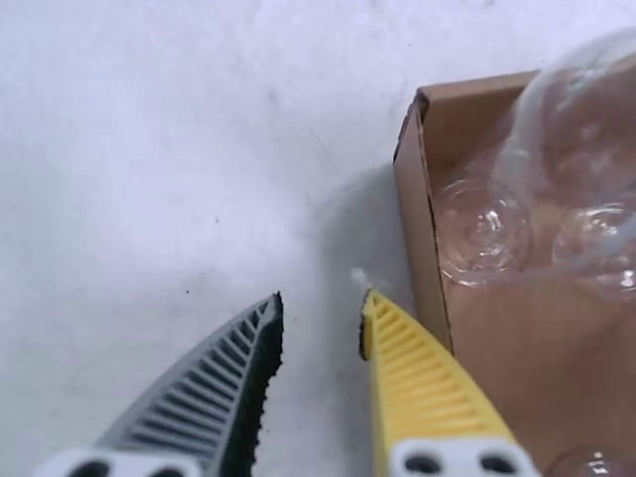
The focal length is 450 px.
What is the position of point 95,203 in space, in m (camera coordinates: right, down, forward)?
(-0.072, -0.011, 0.154)

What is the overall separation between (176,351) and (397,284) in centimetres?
7.6

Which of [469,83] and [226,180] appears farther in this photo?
[226,180]

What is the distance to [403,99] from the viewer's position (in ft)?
0.53

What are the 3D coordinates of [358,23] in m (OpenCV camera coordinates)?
(0.018, -0.076, 0.164)

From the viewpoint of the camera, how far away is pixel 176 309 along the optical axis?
5.87 inches

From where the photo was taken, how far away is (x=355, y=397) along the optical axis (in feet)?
0.48

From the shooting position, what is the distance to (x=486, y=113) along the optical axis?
11.8cm

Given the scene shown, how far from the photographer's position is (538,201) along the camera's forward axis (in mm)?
150

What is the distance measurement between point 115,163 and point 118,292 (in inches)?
1.74

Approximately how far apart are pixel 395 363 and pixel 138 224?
9.8 centimetres

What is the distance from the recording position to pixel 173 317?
0.488ft

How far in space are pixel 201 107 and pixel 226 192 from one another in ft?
0.10

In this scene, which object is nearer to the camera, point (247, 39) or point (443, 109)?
point (443, 109)

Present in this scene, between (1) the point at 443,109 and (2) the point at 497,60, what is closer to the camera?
(1) the point at 443,109

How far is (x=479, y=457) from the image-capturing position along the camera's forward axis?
0.07m

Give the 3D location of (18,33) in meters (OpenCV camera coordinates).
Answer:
(-0.105, -0.073, 0.163)

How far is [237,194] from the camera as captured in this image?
15.5cm

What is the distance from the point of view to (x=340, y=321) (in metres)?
0.15

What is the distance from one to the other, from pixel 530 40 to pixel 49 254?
18.4 centimetres

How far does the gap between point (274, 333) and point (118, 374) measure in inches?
2.42
